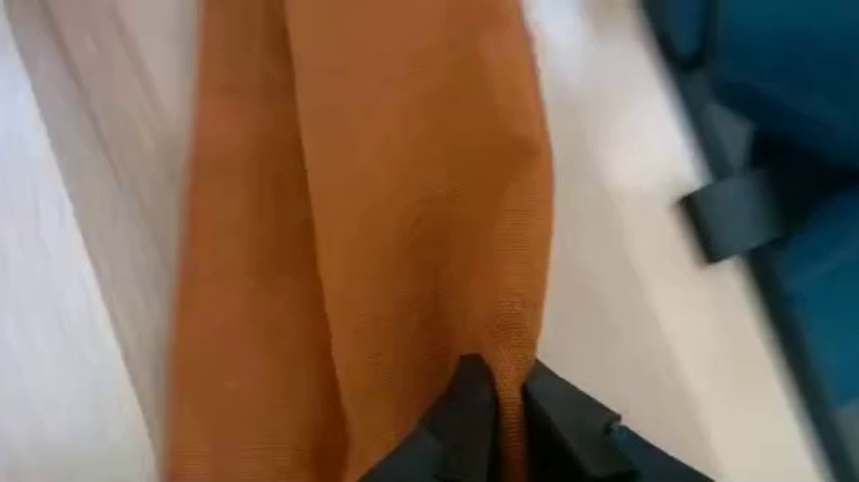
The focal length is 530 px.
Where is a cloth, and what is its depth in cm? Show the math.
Location: (365, 245)
Edges: (182, 242), (545, 270)
Apparent size = √((545 - 182)² + (270 - 242)²) = 364 px
Actual size ≈ 7.8 cm
Distance from the camera = focal length × actual size / apparent size = 530 × 7.8 / 364 = 11.4 cm
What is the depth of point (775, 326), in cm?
18.4
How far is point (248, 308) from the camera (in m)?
0.116
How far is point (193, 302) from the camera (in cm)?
11.2
